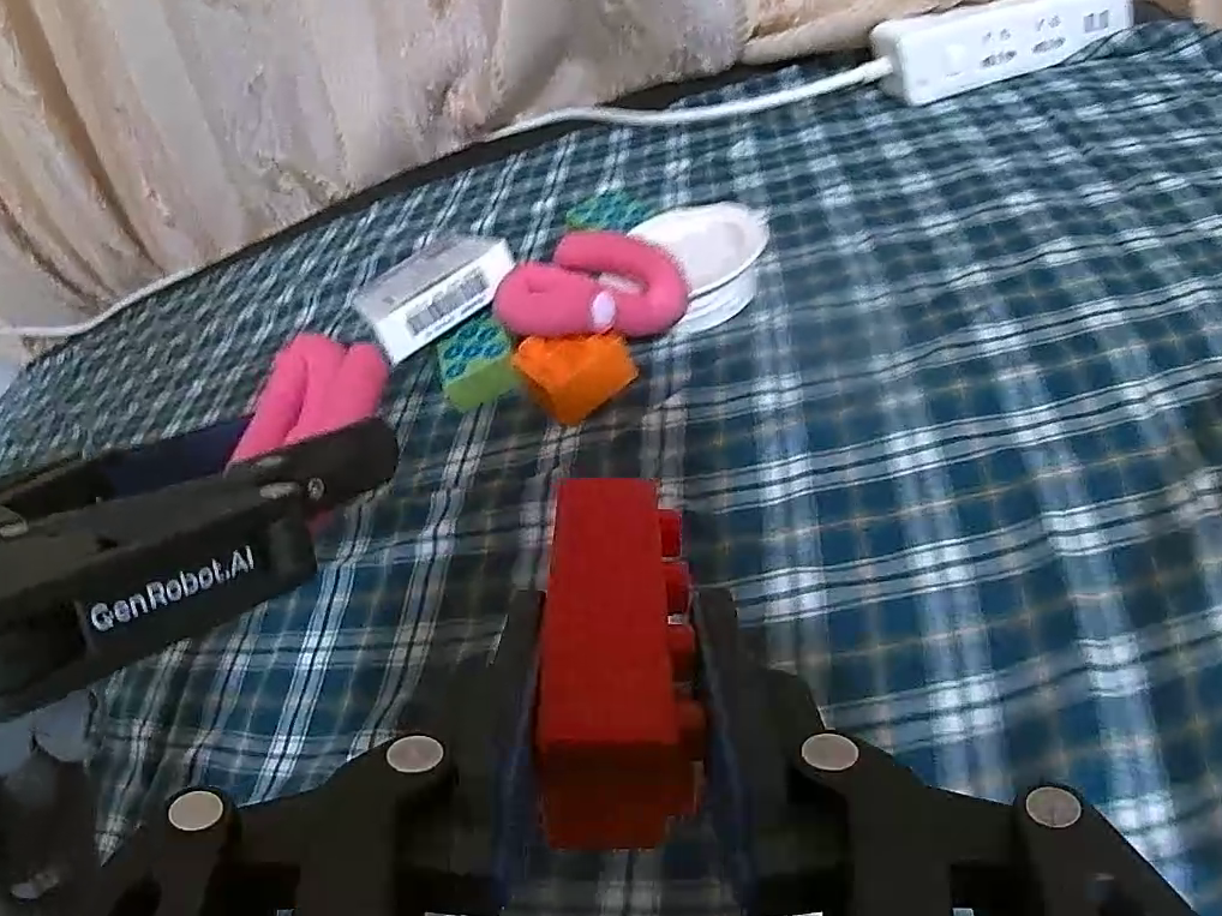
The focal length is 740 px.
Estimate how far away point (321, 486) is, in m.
0.160
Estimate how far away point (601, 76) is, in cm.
47.2
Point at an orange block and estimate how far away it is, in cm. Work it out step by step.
Pixel: (574, 373)
Edge pixels: (530, 394), (621, 337)
Span in pixels = √((621 - 530)² + (394 - 337)²) = 107 px
Real span ≈ 3.7 cm
Distance = focal length · real span / span in pixels = 740 · 3.7 / 107 = 25.6 cm
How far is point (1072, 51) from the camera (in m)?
0.347
